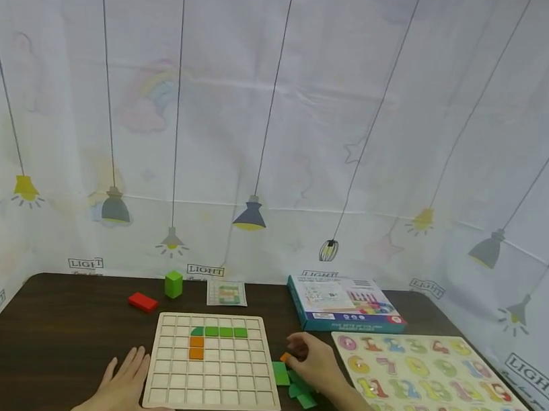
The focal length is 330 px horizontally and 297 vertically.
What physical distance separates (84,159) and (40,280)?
37.6 cm

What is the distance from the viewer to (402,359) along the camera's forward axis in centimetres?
68.5

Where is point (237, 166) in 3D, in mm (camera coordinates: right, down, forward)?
(-76, -88, 672)

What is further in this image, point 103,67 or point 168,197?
point 168,197

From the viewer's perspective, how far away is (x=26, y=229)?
68.9cm

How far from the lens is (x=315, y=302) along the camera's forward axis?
2.504 feet

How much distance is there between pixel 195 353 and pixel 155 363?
0.077 meters

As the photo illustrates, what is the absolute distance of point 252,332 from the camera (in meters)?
0.675

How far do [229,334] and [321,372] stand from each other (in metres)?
0.203

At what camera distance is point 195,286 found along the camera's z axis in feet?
2.637

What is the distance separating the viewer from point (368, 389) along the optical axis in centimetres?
60.2

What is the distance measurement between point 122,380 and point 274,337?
11.85 inches

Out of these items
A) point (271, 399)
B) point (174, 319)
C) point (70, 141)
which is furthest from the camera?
point (174, 319)

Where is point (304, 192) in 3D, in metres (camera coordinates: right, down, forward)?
(0.061, -0.031, 0.727)

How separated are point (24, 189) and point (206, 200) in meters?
0.394

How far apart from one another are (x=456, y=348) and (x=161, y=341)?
1.991ft

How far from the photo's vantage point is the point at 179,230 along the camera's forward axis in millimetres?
734

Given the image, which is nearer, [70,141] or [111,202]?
[70,141]

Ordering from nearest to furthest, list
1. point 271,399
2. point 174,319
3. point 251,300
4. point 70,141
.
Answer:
point 271,399 → point 70,141 → point 174,319 → point 251,300

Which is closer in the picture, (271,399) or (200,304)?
(271,399)

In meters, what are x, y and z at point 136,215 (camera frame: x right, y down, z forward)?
(-0.313, 0.025, 0.716)

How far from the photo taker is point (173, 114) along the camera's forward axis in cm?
60.9

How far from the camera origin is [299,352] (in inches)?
25.24
